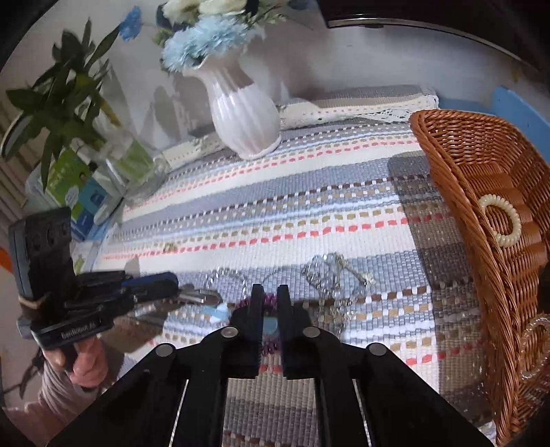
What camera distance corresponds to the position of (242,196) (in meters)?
0.274

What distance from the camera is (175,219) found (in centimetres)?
30.5

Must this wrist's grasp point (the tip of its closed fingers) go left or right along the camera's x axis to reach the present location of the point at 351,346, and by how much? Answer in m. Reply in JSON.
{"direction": "right", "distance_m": 0.032}

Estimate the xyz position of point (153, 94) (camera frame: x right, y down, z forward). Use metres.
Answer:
(-0.253, -0.305, 0.331)

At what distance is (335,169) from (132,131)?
0.382 meters

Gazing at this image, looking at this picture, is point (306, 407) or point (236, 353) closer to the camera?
point (236, 353)

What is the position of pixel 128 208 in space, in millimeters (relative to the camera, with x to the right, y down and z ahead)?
(-340, -64, 422)

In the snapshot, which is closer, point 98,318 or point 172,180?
point 98,318

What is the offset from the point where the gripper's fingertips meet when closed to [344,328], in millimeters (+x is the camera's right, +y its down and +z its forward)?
(55, 35, 15)

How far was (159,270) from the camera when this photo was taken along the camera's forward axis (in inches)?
10.13

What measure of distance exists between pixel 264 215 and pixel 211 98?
18.1cm

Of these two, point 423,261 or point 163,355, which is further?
point 423,261

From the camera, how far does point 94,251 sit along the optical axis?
0.388m

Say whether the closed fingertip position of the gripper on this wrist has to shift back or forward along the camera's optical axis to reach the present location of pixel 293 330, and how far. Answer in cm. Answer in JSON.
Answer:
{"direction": "back", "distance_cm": 4.6}

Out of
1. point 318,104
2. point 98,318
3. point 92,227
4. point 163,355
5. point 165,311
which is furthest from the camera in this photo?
point 92,227

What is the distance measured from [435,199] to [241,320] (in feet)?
0.693

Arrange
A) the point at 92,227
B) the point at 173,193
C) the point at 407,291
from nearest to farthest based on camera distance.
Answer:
the point at 407,291, the point at 173,193, the point at 92,227

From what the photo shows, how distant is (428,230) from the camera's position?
155 millimetres

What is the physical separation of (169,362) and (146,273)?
0.816 ft

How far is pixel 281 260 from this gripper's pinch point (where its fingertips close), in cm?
7.2

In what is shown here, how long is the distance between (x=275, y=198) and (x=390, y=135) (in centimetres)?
18.9

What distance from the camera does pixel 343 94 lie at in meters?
0.302

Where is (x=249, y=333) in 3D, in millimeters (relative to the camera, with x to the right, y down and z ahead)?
(-9, 40, 80)

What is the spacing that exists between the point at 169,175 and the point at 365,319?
0.439 meters

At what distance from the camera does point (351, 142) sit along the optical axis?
0.844 feet

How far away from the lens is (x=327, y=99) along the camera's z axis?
0.304 m

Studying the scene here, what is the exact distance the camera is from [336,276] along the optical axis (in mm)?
170
